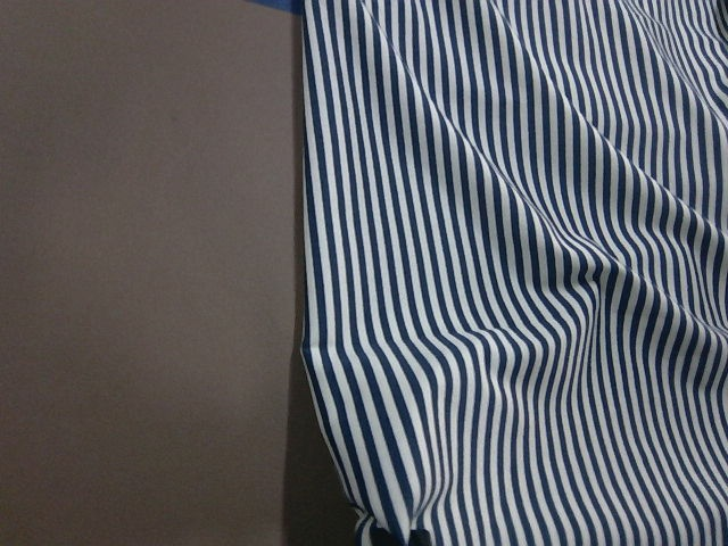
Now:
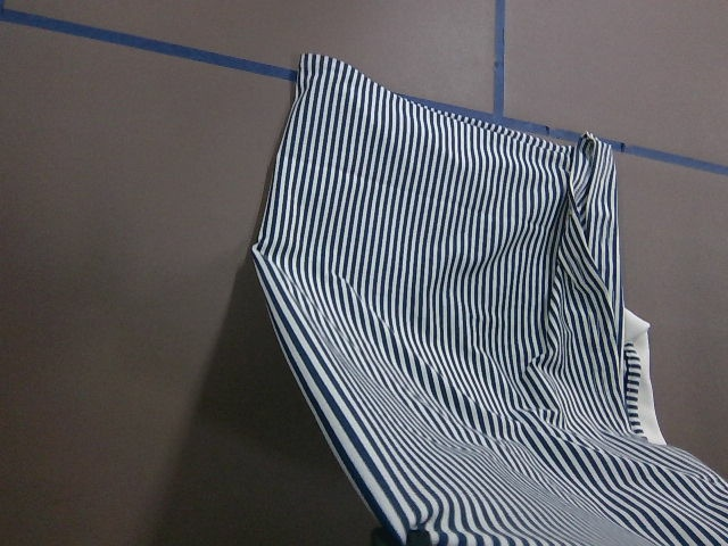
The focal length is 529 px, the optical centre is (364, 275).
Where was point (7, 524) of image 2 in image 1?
out of view
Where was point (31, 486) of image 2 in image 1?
out of view
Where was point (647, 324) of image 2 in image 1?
out of view
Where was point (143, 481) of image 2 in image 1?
out of view
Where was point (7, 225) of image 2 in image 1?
out of view
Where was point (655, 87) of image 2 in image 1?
out of view
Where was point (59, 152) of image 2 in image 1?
out of view
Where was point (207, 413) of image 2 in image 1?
out of view
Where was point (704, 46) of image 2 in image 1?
out of view
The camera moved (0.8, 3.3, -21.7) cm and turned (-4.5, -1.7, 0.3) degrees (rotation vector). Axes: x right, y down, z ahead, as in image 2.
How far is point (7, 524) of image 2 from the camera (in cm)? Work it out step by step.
Match in image 1: out of view, so can't triangulate
Estimated depth ≈ 33.5 cm
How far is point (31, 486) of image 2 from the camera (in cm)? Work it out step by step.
Match in image 1: out of view, so can't triangulate
Estimated depth ≈ 34.2 cm
